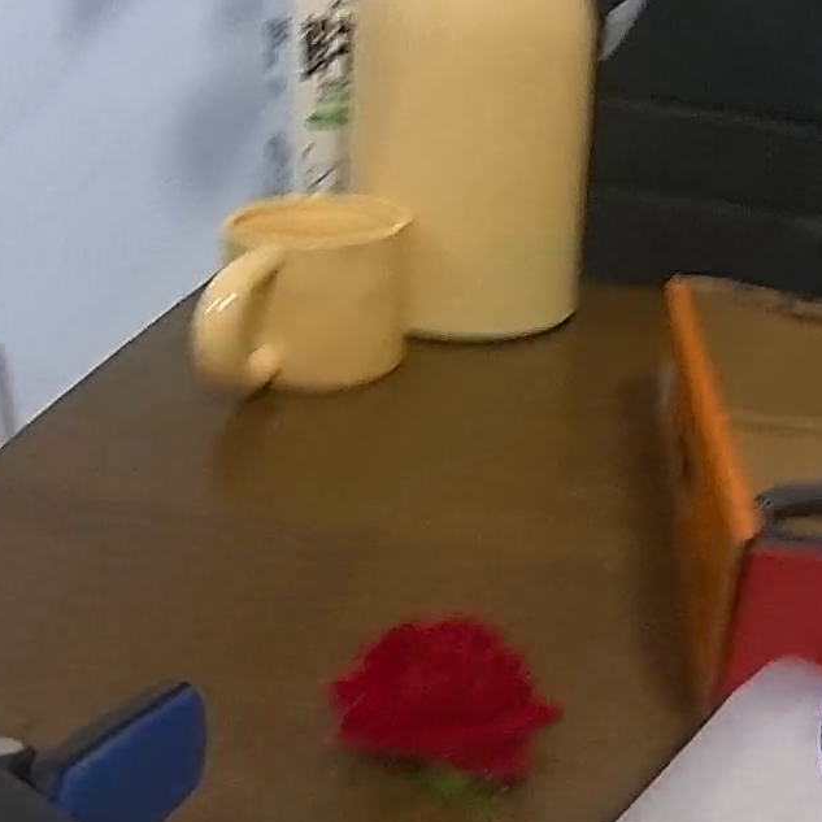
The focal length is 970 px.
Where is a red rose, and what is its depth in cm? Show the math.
Location: (448, 694)
Opposite edges: (351, 668), (556, 718)
Apparent size = sqrt((556 - 351)**2 + (718 - 668)**2) = 211 px
True size ~ 5.7 cm
Depth = focal length * true size / apparent size = 970 * 5.7 / 211 = 26.2 cm
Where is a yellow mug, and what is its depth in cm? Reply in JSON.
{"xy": [304, 307], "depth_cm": 45.2}
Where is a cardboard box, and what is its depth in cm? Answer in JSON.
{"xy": [781, 388], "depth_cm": 45.4}
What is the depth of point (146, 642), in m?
0.30
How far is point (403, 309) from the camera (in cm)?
50.1
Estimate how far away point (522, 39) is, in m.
0.48
